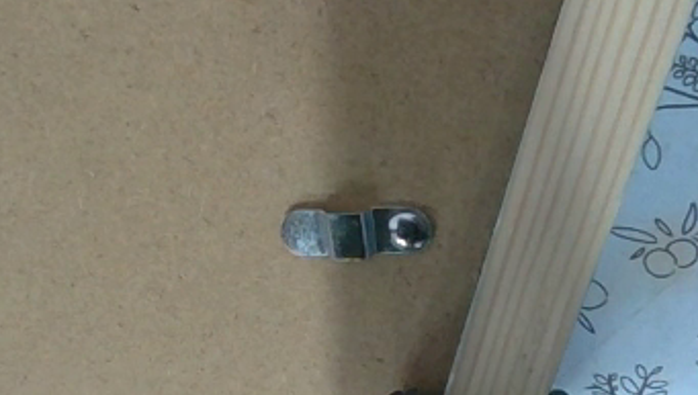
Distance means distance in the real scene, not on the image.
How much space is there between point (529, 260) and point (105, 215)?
0.228 ft

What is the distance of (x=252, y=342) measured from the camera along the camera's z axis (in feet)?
0.504

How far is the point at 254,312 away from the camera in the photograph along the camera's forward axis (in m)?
0.151

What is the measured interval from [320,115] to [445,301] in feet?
0.116

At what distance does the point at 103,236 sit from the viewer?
154 mm

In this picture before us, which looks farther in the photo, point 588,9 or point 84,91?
point 84,91

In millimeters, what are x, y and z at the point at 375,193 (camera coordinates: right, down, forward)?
(4, 0, 139)

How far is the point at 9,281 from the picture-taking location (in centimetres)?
16.2

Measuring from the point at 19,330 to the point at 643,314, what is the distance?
109 millimetres

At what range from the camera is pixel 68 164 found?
151 mm

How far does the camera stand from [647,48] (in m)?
0.122

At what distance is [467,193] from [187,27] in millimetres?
48

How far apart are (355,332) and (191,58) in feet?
0.163

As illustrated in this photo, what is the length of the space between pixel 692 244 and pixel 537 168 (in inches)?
1.12

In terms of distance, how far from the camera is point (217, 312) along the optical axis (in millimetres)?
153

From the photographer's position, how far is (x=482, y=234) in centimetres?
13.7

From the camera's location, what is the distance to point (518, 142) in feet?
0.432

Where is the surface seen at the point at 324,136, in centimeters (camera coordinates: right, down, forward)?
(-0.3, -0.9, 13.8)

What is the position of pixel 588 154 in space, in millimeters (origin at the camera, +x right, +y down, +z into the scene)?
(35, -6, 128)

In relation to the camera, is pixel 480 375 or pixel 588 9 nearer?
pixel 588 9
